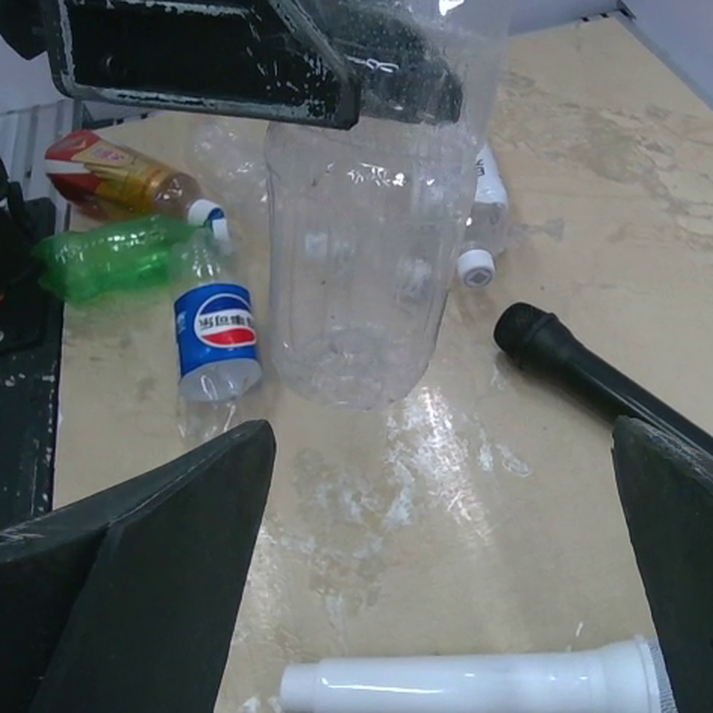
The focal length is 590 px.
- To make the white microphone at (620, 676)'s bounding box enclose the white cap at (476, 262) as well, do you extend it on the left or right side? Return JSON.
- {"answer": "left"}
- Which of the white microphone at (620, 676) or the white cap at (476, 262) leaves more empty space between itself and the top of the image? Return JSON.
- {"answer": "the white microphone"}
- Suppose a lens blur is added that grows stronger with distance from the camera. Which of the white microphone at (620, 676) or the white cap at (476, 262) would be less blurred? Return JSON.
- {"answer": "the white microphone"}
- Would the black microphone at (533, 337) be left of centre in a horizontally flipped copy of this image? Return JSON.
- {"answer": "yes"}
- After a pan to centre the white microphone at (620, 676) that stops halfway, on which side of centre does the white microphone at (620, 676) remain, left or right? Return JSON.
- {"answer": "right"}
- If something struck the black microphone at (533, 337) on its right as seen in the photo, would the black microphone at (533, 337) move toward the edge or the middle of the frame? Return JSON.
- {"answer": "the middle"}
